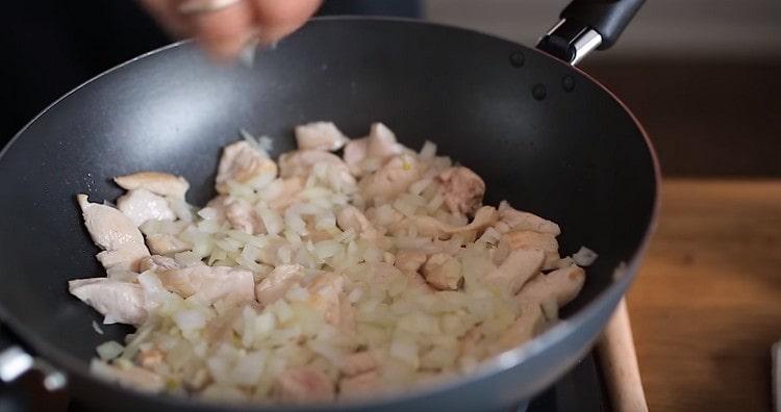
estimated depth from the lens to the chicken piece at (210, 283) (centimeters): 59
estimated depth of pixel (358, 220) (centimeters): 63
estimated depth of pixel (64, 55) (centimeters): 72
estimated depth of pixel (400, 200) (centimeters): 64
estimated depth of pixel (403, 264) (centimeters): 60
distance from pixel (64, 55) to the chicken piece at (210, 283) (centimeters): 20
